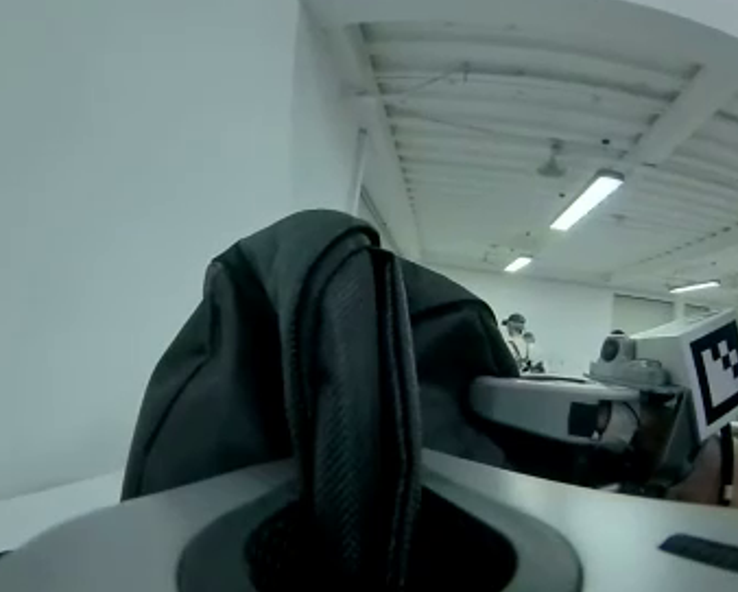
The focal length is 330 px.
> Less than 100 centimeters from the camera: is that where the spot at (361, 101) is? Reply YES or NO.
NO
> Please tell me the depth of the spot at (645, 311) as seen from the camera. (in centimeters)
445.9
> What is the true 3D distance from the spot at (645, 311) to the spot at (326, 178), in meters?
5.522
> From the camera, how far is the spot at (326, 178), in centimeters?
171.8
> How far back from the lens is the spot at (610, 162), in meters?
2.232
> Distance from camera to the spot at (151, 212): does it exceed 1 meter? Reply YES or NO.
NO
